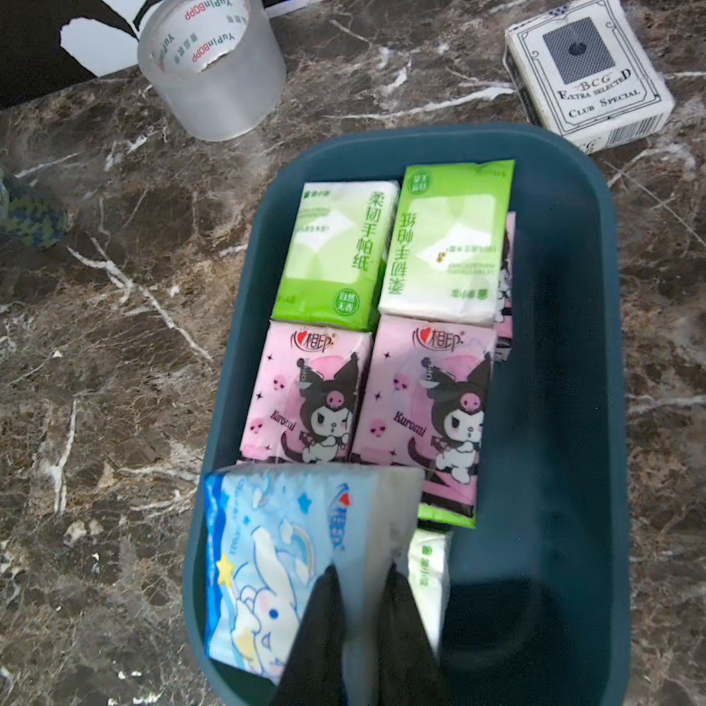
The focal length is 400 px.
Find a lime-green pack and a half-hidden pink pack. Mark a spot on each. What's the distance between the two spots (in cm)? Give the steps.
Lime-green pack: pixel (339, 239), depth: about 19.4 cm
Half-hidden pink pack: pixel (312, 363), depth: about 18.1 cm
Gap across the image: about 5.8 cm
Depth gap = 19.4 - 18.1 = 1.3 cm
Total distance = sqrt(gap across the image^2 + depth gap^2) = sqrt(5.8^2 + 1.3^2) = 5.9 cm
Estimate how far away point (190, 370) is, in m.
0.267
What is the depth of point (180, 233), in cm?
29.9
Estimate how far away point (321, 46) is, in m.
0.317
